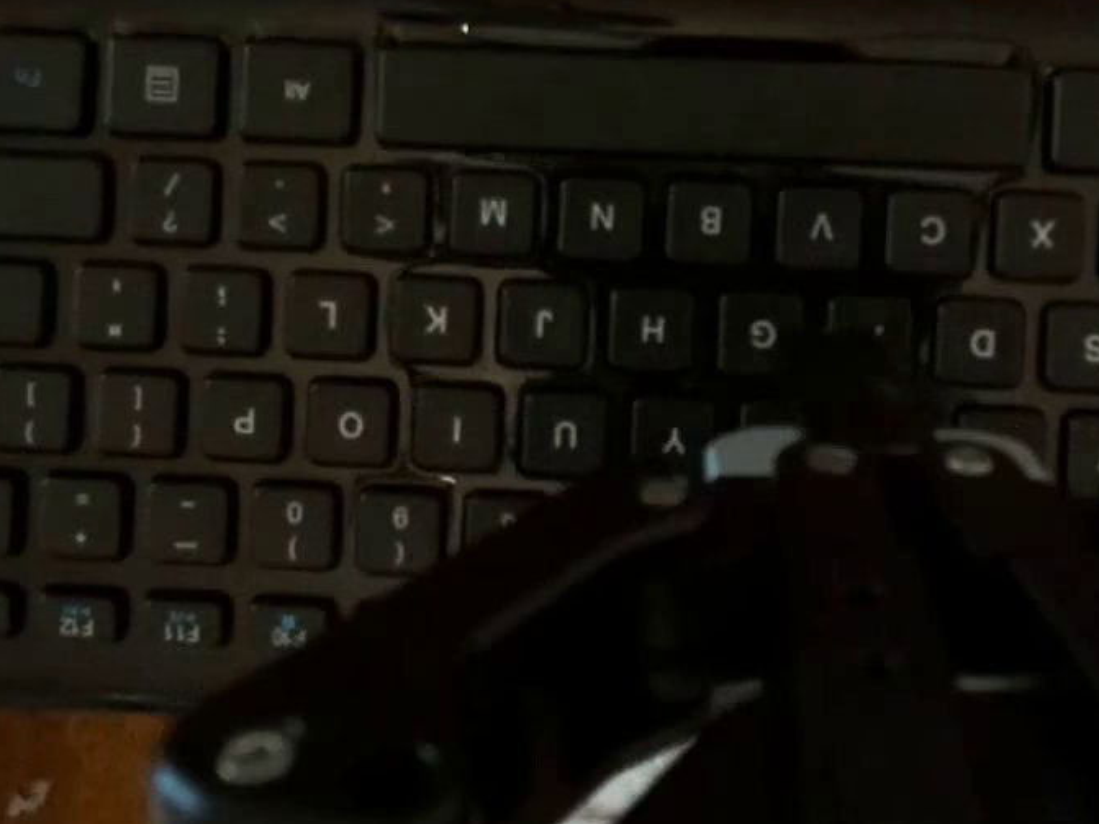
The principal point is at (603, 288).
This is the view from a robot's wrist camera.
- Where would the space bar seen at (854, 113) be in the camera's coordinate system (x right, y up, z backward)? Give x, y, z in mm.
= (43, 30, -206)
